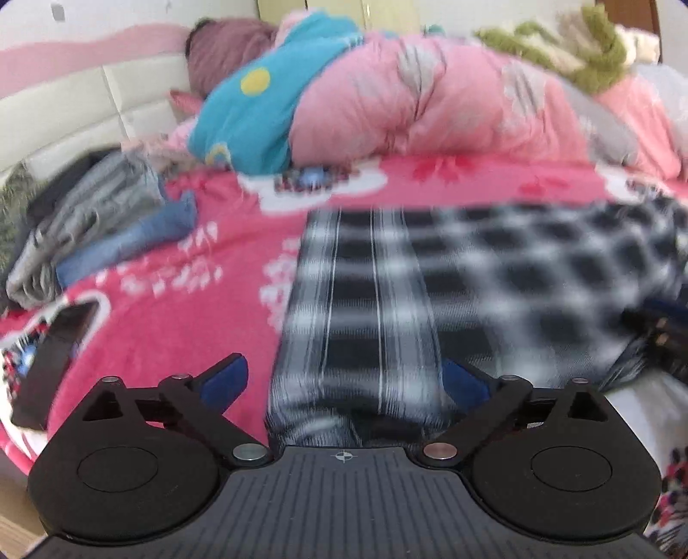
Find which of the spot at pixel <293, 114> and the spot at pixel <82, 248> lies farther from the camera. the spot at pixel <293, 114>
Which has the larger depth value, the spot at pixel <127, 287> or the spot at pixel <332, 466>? the spot at pixel <127, 287>
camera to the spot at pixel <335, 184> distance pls 18.5 in
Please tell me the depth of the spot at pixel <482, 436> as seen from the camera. 2.4 in
